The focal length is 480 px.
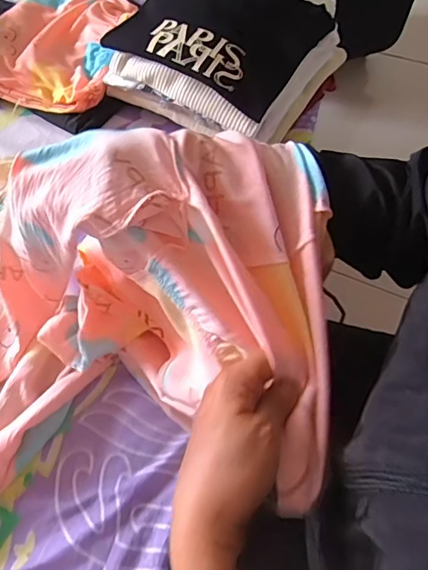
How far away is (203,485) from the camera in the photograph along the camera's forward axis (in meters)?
0.32

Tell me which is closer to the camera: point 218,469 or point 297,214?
point 218,469

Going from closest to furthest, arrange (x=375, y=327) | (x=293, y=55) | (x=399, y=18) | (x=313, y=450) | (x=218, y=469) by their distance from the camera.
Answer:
(x=218, y=469) → (x=313, y=450) → (x=293, y=55) → (x=375, y=327) → (x=399, y=18)

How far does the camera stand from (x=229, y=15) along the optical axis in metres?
0.56

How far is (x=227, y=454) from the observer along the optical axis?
319mm

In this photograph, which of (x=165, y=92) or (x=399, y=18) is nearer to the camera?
(x=165, y=92)

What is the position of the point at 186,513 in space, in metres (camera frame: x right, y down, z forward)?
(-0.019, 0.126, 0.313)

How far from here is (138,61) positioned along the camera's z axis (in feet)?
1.83

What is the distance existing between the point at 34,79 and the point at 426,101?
1207 millimetres

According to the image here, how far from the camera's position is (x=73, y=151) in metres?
0.38

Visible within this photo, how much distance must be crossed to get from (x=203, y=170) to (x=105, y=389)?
256 millimetres

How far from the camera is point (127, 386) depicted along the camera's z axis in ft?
1.70

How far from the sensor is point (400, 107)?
4.622 feet

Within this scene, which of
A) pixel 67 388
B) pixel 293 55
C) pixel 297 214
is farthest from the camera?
pixel 293 55

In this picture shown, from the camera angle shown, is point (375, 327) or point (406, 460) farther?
point (375, 327)

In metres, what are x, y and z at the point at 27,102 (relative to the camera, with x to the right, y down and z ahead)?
(-0.280, -0.274, 0.651)

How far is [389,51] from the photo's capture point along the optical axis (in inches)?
55.82

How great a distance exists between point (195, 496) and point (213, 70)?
435 mm

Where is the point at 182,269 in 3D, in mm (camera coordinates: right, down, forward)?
(-27, -17, 387)

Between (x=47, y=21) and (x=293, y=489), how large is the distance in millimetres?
729

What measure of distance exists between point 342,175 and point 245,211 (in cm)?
10.0

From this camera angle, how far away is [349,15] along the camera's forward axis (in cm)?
123.4

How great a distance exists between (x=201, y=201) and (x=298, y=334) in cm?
11.9
